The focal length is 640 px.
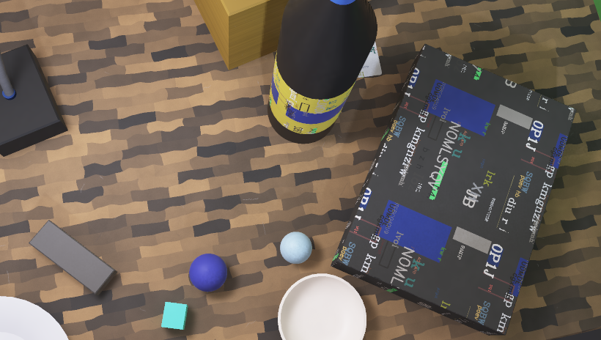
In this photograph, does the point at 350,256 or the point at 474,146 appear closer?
the point at 350,256

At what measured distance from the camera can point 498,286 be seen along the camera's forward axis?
0.73 m

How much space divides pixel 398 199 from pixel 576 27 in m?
0.38

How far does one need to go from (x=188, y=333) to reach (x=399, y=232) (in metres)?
0.27

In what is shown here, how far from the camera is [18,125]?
728 mm

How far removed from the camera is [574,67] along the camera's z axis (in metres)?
0.87

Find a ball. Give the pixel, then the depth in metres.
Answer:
[295, 248], 0.730 metres

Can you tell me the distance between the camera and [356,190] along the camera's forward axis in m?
0.79

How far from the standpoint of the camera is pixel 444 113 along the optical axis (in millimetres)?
776

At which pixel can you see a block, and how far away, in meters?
(72, 257), 0.717 meters

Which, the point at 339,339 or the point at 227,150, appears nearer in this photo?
the point at 339,339

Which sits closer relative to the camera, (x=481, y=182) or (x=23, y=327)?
(x=23, y=327)

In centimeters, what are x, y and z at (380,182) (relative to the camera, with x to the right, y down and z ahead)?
(9.2, 1.4, 74.6)

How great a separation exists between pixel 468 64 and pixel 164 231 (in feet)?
1.39

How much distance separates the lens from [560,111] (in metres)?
0.79

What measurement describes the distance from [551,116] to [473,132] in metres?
0.10

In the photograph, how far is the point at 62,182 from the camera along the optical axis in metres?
0.76

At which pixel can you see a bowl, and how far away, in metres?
(322,312), 0.747 metres

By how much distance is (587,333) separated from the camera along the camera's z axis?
1.64m

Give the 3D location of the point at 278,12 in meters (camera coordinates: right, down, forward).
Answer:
(-0.025, -0.177, 0.724)
